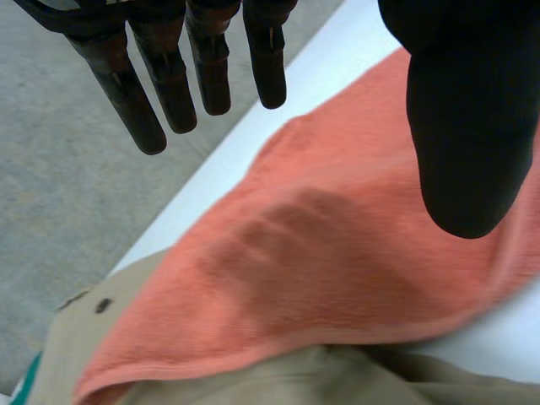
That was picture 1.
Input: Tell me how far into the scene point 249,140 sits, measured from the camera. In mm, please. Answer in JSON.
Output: {"value_mm": 647}
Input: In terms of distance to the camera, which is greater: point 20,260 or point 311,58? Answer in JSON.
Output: {"value": "point 311,58"}
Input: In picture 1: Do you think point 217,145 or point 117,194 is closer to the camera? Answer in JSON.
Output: {"value": "point 117,194"}
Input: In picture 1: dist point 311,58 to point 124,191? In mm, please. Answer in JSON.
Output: {"value_mm": 488}
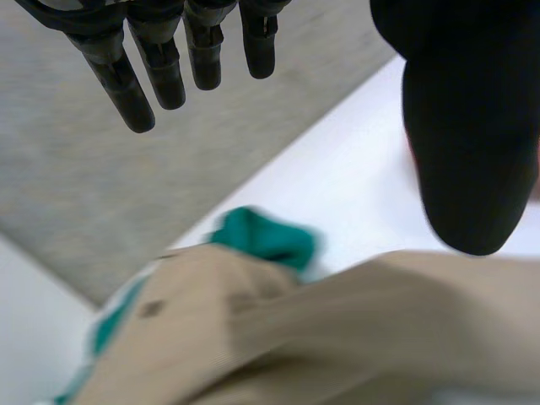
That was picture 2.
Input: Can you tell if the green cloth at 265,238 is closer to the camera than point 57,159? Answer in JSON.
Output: {"value": true}
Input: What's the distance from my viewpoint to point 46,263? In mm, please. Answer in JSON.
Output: {"value_mm": 607}
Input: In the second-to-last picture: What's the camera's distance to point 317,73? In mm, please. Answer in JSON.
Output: {"value_mm": 650}
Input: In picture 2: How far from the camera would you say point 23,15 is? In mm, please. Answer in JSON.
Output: {"value_mm": 491}
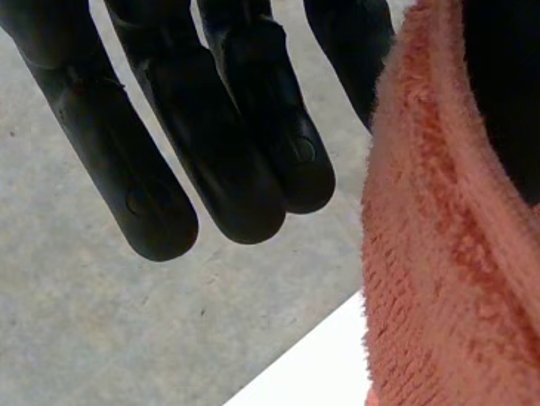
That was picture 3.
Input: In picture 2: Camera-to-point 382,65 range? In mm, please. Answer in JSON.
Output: {"value_mm": 730}
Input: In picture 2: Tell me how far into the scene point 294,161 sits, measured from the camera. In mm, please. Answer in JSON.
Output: {"value_mm": 626}
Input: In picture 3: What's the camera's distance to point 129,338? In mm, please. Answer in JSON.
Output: {"value_mm": 654}
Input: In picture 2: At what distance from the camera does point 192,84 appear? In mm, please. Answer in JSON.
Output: {"value_mm": 602}
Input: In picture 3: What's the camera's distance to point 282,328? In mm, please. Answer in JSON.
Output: {"value_mm": 693}
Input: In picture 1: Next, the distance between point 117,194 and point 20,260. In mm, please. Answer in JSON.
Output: {"value_mm": 195}
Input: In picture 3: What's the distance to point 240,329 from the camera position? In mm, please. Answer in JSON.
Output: {"value_mm": 681}
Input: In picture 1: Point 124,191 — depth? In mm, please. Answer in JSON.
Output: {"value_mm": 649}
